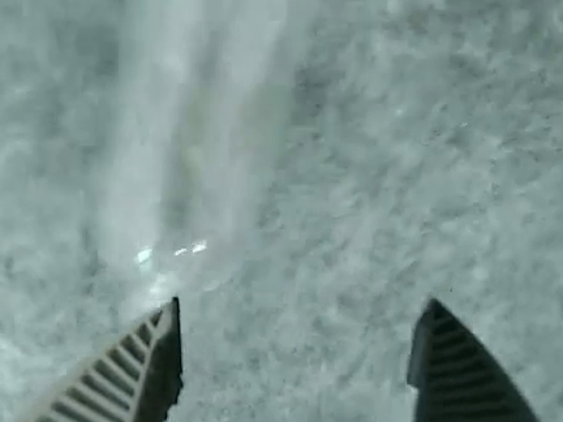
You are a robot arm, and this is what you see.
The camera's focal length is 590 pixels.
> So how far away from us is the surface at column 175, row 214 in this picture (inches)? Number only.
6.9
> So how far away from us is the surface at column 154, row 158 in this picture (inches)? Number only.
6.8
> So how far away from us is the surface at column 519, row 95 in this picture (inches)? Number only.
6.8
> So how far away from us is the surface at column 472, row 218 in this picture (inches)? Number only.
7.0
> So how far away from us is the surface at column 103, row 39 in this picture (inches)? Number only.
6.4
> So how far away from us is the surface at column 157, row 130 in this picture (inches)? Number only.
6.7
